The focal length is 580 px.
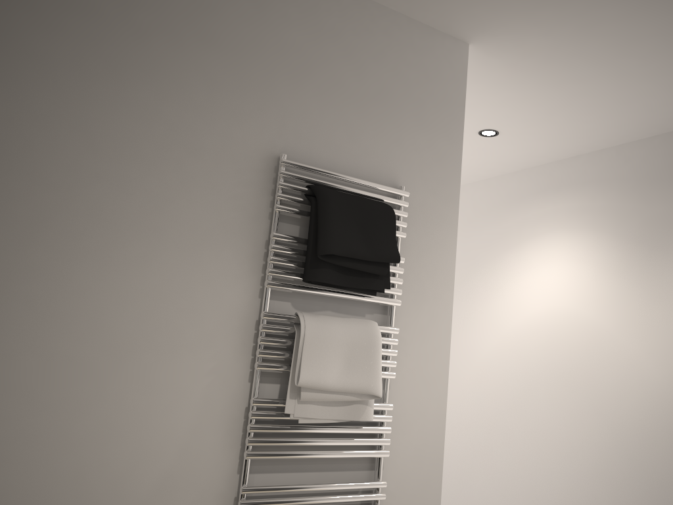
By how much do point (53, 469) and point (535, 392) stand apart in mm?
2606

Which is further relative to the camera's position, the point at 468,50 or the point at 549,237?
the point at 549,237

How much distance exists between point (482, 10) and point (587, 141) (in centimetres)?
138

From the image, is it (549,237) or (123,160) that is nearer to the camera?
(123,160)

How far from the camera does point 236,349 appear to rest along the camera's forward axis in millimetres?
1620

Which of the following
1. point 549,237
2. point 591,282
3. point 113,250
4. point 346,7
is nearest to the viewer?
point 113,250

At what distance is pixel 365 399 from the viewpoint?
5.61ft

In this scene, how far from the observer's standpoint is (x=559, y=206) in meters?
3.33

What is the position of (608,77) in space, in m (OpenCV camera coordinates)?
(1.11, -0.63, 2.37)

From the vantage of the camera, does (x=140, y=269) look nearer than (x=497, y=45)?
Yes

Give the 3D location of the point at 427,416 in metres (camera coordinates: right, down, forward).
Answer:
(0.30, 0.61, 1.93)

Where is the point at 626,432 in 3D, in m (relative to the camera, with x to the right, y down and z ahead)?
(1.37, 0.95, 2.76)

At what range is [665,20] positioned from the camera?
1.95m

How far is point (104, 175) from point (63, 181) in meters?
0.10

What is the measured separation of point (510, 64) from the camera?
2.34 m

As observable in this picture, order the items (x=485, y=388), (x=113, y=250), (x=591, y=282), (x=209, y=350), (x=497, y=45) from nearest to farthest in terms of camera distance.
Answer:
(x=113, y=250), (x=209, y=350), (x=497, y=45), (x=591, y=282), (x=485, y=388)

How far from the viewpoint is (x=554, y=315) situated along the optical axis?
3229mm

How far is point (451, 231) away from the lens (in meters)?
2.07

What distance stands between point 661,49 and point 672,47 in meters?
0.04

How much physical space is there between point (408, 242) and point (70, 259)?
3.43 ft

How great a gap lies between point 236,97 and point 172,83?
0.19m

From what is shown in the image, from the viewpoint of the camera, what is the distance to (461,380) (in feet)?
12.3

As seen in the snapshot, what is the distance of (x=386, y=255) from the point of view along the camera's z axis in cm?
174
